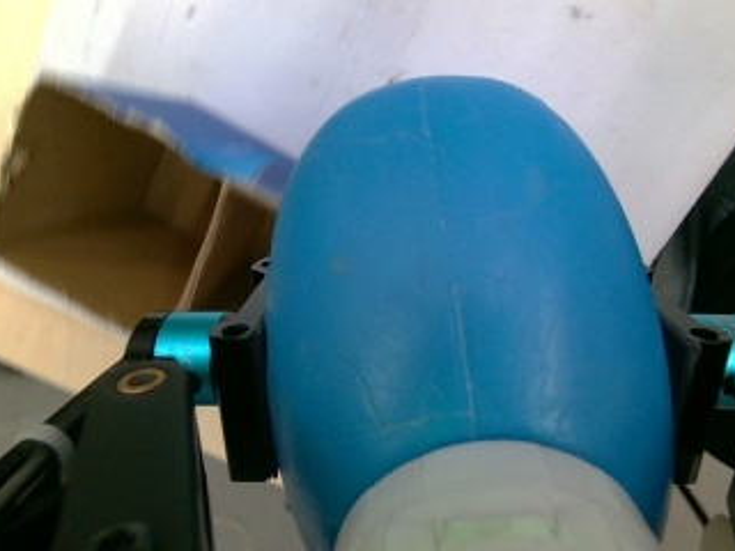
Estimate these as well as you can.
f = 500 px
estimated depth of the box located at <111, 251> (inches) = 12
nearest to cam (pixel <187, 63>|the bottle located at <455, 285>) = bottle located at <455, 285>
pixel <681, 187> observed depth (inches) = 15
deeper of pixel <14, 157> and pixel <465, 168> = pixel <14, 157>
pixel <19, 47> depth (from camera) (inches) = 15
